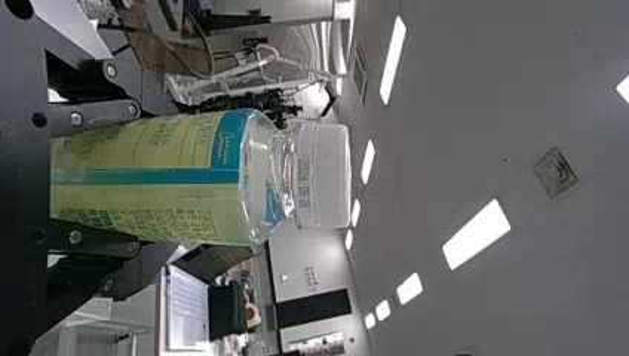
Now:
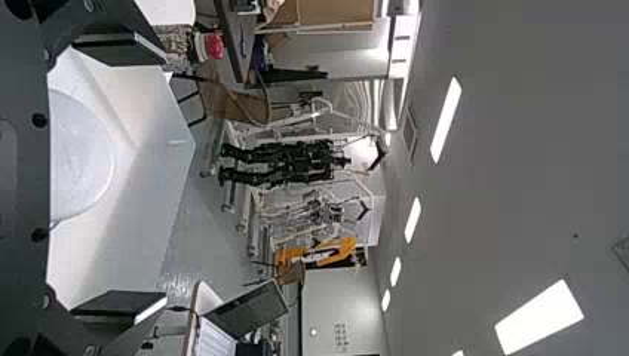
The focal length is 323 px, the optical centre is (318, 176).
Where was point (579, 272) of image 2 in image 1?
[508, 191]
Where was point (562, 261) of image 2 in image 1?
[494, 184]
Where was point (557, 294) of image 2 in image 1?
[491, 211]
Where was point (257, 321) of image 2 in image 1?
[225, 265]
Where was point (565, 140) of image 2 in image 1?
[498, 72]
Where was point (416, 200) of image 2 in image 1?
[369, 143]
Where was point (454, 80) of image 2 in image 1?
[399, 19]
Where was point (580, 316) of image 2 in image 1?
[508, 228]
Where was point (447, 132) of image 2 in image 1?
[394, 73]
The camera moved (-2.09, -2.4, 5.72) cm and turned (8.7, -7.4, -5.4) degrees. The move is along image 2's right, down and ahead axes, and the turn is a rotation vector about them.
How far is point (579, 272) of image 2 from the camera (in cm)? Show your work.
Same point in image 1: (508, 191)
Lens distortion: small
With the camera's turn undone = (508, 191) rotated by (-8.7, 7.4, 5.4) degrees = (570, 267)
Disparity in x = 570 - 579 = -9 px, too small to triangulate
Depth ≈ 207.5 cm
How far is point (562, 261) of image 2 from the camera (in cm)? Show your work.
Same point in image 1: (494, 184)
Lens distortion: small
With the camera's turn undone = (494, 184) rotated by (-8.7, 7.4, 5.4) degrees = (553, 257)
Disparity in x = 553 - 562 = -9 px, too small to triangulate
Depth ≈ 221.4 cm
